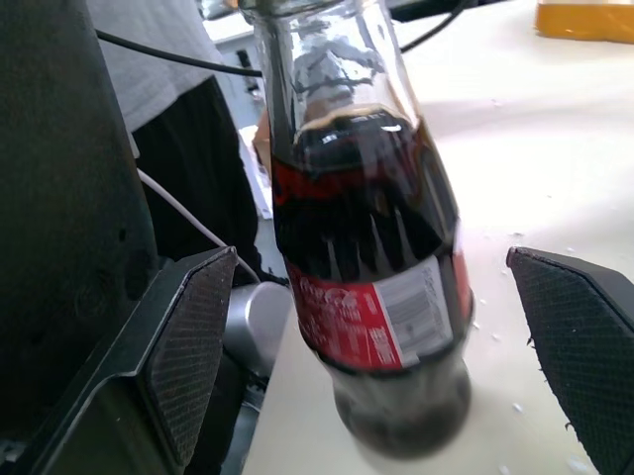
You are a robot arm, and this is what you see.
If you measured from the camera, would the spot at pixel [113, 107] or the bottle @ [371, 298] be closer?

bottle @ [371, 298]

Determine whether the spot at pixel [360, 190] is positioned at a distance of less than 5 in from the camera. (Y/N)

Y

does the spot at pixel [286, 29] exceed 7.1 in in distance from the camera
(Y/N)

N

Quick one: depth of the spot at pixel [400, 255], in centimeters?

9.7

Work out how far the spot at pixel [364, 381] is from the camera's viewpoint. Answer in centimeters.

12.0

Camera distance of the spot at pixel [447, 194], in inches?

4.0

